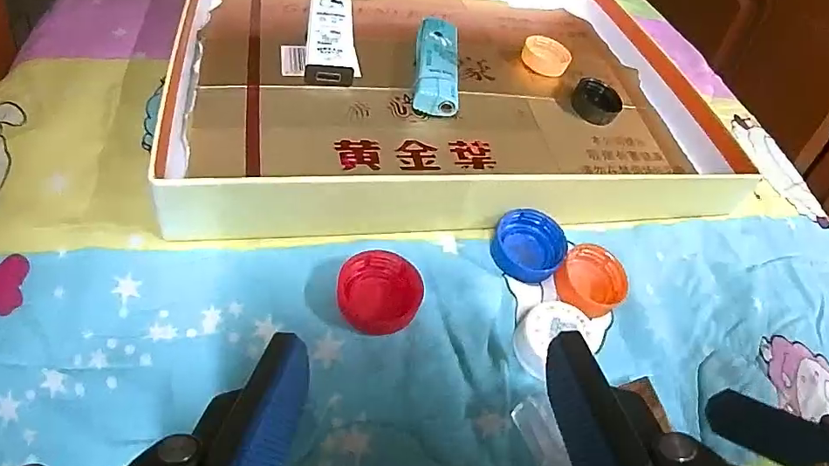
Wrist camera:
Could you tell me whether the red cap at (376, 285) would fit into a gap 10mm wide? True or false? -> False.
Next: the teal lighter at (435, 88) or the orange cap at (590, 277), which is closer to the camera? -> The orange cap.
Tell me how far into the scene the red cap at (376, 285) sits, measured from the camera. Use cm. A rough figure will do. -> 19cm.
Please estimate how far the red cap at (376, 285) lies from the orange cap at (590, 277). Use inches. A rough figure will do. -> 3in.
